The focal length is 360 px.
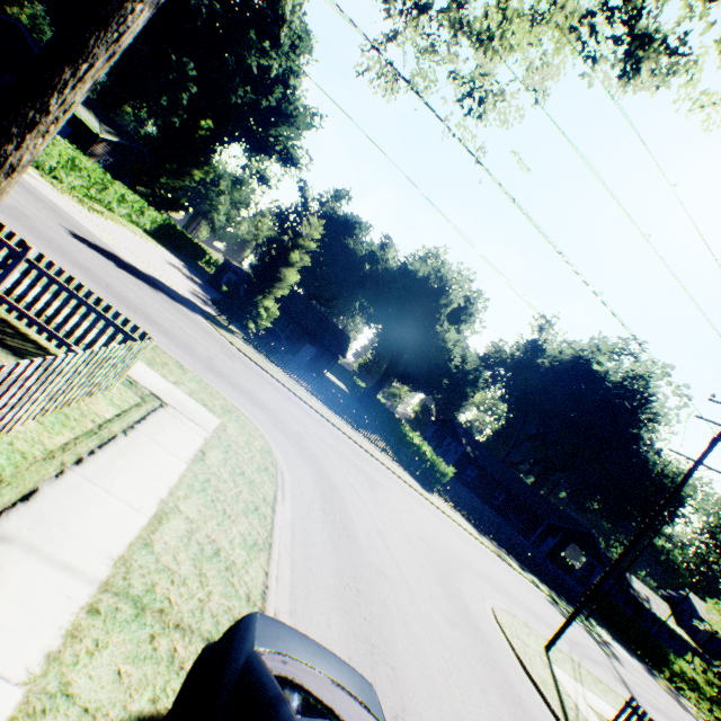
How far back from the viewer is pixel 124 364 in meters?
6.37

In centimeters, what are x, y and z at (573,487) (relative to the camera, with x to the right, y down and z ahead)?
(3945, 2342, 6662)

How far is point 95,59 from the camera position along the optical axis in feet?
14.8

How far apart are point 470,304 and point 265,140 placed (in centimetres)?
3621

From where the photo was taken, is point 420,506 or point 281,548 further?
point 420,506

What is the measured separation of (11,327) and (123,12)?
5255mm

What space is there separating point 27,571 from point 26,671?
86cm

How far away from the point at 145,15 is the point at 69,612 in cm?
690

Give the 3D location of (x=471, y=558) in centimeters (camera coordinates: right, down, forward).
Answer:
(542, 965, 1759)

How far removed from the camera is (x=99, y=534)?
404 centimetres

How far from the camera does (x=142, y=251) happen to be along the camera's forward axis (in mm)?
24609

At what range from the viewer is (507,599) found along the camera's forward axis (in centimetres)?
1579

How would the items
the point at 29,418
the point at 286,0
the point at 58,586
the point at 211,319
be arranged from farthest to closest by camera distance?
1. the point at 286,0
2. the point at 211,319
3. the point at 29,418
4. the point at 58,586

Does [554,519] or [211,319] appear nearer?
[211,319]

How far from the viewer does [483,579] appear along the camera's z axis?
15703 mm

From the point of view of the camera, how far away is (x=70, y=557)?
360 cm

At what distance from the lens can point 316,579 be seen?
655cm

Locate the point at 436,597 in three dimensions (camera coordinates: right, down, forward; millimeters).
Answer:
(2106, 6568, 9984)

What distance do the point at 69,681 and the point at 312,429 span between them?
13.5 m

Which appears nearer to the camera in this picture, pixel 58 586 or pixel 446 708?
pixel 58 586

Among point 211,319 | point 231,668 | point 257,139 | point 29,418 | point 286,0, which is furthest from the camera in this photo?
point 257,139

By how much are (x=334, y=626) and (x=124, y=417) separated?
4979 mm

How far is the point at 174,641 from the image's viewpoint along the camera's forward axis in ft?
11.9
